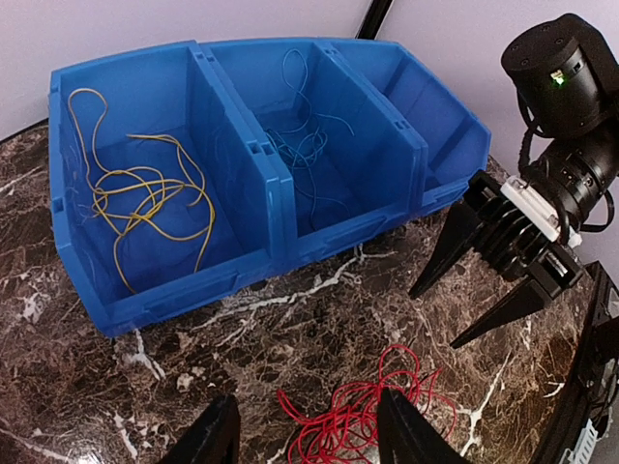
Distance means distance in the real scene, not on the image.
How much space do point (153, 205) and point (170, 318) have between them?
122 millimetres

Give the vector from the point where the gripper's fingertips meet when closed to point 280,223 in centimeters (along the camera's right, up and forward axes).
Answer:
(-1.7, 6.1, 14.8)

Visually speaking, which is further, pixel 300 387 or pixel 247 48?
pixel 247 48

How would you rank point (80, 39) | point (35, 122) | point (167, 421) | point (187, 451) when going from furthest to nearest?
point (35, 122) → point (80, 39) → point (167, 421) → point (187, 451)

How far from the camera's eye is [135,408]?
218 mm

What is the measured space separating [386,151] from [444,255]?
14.5 centimetres

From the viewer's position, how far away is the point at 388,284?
0.340 metres

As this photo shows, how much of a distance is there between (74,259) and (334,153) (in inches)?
12.11

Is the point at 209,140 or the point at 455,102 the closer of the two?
the point at 209,140

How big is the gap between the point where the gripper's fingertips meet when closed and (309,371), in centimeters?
19.3

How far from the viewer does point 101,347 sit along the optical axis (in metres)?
0.234

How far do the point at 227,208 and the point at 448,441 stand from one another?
1.044 feet

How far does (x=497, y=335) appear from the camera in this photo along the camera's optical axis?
341 millimetres

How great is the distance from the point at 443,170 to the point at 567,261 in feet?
0.967

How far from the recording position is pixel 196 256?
0.965 ft

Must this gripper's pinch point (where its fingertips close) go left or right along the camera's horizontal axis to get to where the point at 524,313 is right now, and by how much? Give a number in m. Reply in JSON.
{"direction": "right", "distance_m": 0.138}

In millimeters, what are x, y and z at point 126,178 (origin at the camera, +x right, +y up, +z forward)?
(-184, 58, 313)

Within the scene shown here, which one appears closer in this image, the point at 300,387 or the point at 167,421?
the point at 167,421

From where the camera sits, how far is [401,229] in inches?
15.12

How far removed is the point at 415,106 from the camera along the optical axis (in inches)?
17.29

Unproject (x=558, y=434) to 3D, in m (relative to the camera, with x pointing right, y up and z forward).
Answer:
(0.334, -0.261, 0.284)

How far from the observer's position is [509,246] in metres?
0.129

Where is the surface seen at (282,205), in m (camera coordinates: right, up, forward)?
(-0.013, 0.020, 0.235)

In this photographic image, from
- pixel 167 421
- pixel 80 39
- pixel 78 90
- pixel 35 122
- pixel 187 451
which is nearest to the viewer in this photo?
pixel 187 451

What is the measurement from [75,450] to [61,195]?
0.656ft

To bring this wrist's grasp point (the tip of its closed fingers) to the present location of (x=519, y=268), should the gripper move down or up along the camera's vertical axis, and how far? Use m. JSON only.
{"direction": "up", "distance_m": 0.039}

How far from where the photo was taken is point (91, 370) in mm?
221
